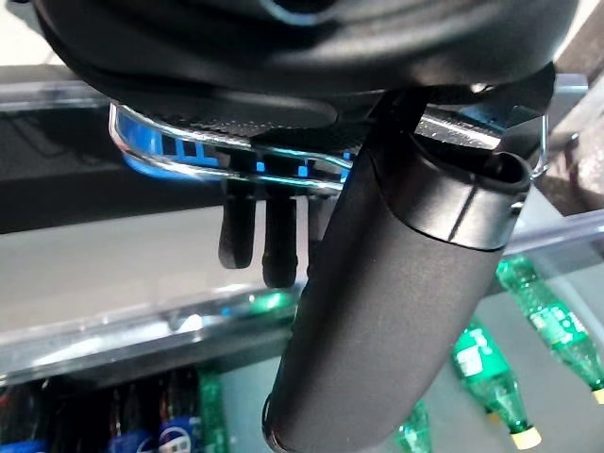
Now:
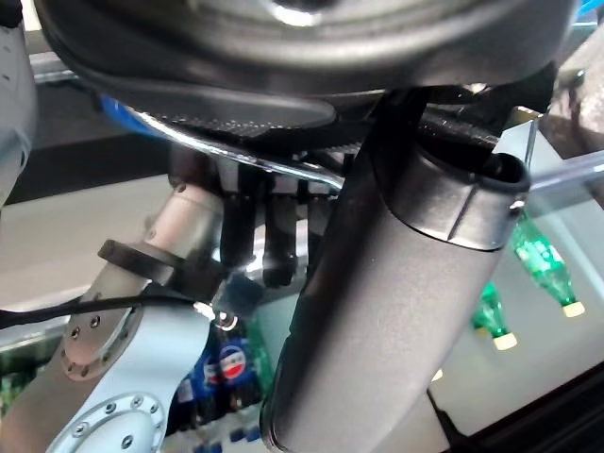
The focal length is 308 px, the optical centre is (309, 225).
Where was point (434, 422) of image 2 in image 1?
out of view
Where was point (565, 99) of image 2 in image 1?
[562, 161]
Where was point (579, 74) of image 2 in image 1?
[574, 136]
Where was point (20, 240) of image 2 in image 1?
out of view
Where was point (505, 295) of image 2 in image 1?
[521, 373]
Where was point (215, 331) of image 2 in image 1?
[159, 406]
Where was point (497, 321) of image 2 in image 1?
[515, 411]
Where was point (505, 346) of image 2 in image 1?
[526, 445]
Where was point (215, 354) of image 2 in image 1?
[156, 436]
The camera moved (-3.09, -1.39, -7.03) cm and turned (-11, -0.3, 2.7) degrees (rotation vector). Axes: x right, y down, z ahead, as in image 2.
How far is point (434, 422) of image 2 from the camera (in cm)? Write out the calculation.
Match in image 1: out of view, so can't triangulate
Estimated depth ≈ 61.0 cm
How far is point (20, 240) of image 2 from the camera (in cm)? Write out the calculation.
Match in image 1: out of view, so can't triangulate
Estimated depth ≈ 65.7 cm
